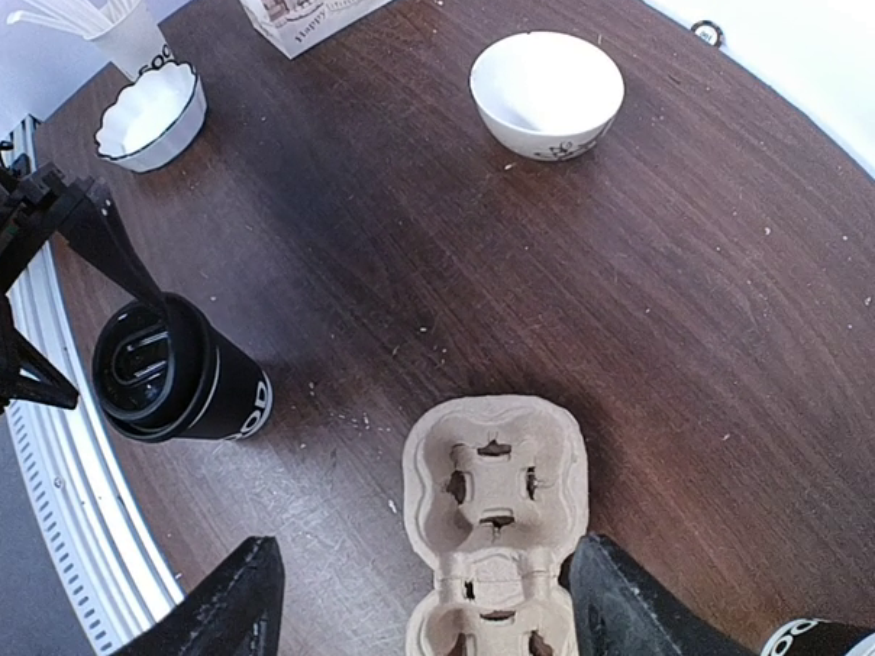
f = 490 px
How far is the round white bowl seen at x=548, y=90 beyond where the jaws currently end, along the gripper axis? Answer in metres.
=> ~0.358 meters.
what's the side-to-side gap from the fingers to the round white bowl seen at x=548, y=90
Answer in metres.
=> Right by 0.107 meters.
What vertical offset, in the gripper frame, lies between the round white bowl seen at x=548, y=90 and the gripper's approach axis? Answer in metres.
=> Up by 0.101 meters.
